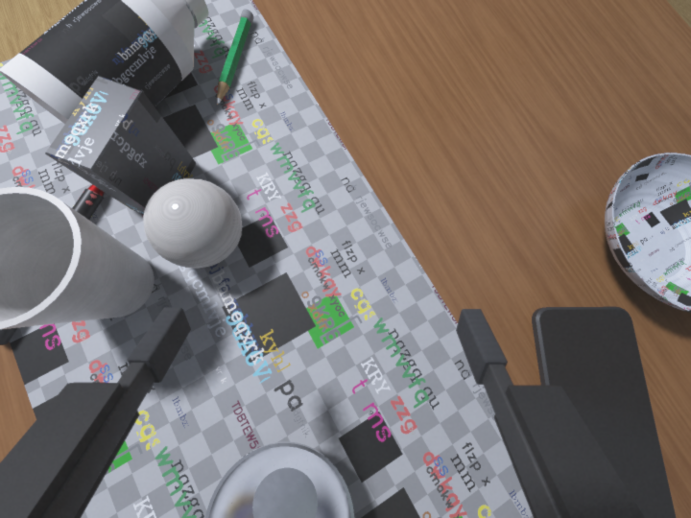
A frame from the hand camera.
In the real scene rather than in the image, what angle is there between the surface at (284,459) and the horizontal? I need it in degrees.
36°
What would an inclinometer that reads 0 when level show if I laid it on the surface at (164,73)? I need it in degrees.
89°
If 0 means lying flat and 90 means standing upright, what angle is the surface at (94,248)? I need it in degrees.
83°
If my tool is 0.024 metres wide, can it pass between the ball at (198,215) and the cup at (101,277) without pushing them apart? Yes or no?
no
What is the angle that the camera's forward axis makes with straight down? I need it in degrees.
14°
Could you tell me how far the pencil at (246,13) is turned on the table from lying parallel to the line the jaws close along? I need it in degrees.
80°
